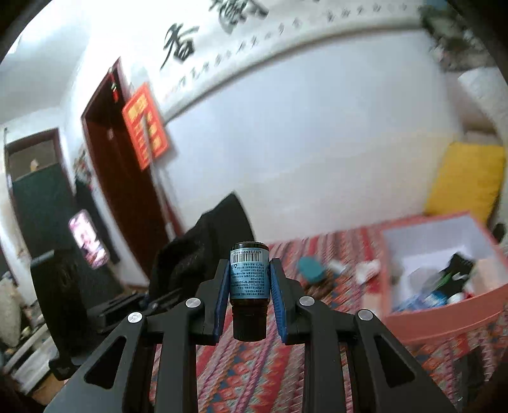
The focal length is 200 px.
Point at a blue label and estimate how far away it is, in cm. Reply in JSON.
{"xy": [249, 275], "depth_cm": 10.6}
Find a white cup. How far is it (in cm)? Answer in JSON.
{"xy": [368, 270], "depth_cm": 48.0}
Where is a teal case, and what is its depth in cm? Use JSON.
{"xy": [310, 266], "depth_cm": 61.4}
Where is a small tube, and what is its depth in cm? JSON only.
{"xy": [338, 265], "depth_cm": 58.1}
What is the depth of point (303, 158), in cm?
81.6
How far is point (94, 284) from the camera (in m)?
1.820
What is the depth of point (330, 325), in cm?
6.2
